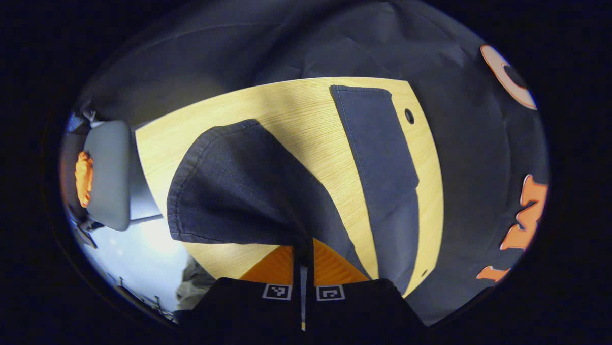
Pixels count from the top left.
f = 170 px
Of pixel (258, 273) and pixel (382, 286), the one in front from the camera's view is pixel (382, 286).
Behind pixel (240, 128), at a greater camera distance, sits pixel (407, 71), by two hundred twenty-eight millimetres.
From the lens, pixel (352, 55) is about five hundred twenty-one millimetres away.
